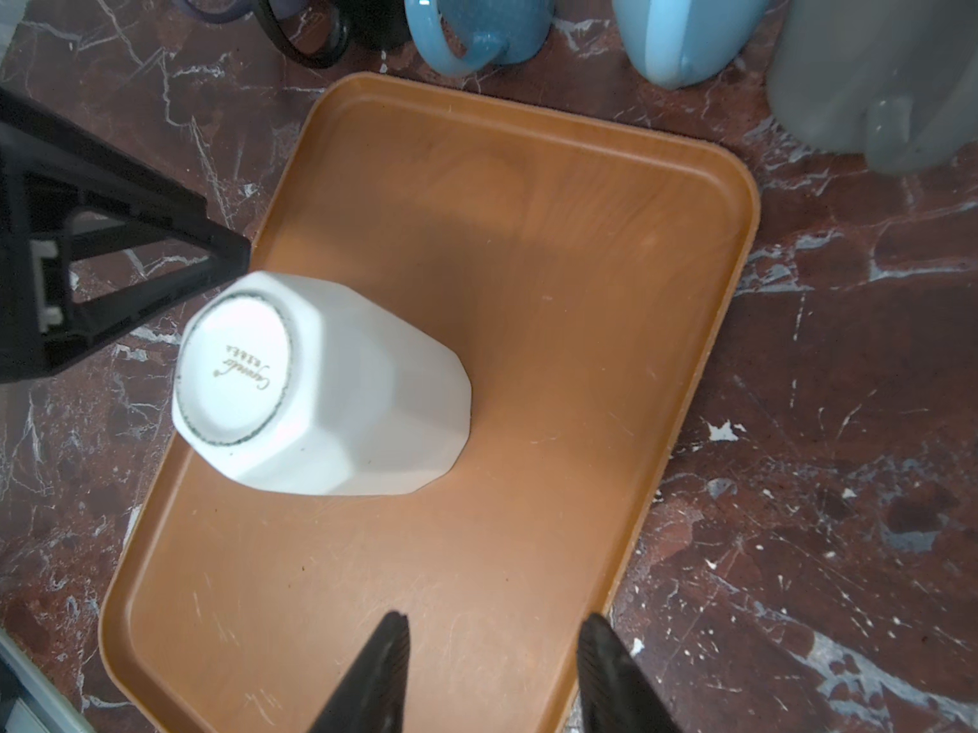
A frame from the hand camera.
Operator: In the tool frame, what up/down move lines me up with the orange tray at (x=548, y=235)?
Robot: The gripper should go 2.0 in up.
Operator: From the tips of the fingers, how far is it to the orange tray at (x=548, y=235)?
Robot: Around 7.5 in to the orange tray at (x=548, y=235).
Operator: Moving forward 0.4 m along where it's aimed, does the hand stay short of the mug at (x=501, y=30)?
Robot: no
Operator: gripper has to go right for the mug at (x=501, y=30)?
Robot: yes
